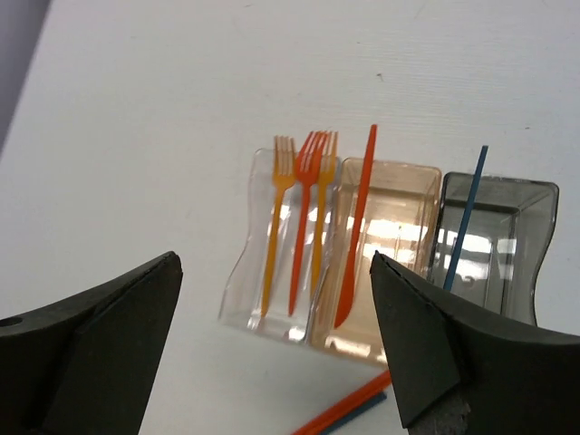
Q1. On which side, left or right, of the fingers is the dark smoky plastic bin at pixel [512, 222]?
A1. Right.

